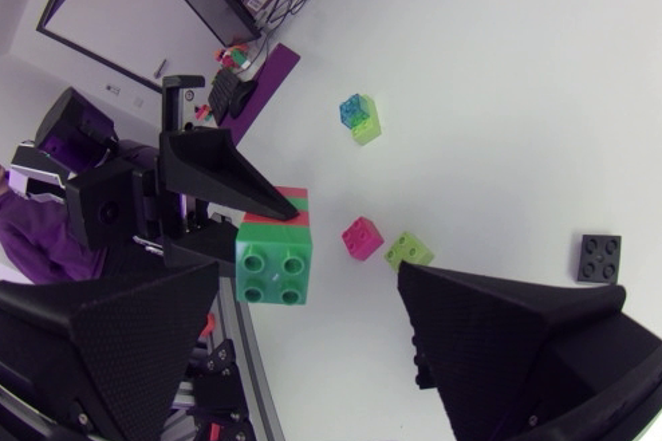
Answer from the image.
Q: So how far away from us is the green brick near 272,245 in this picture? A rough figure will do.
A: Around 12 centimeters.
Q: I'm about to grab the green brick near 272,245. How wide is it? A rough figure will do.
A: Around 3 centimeters.
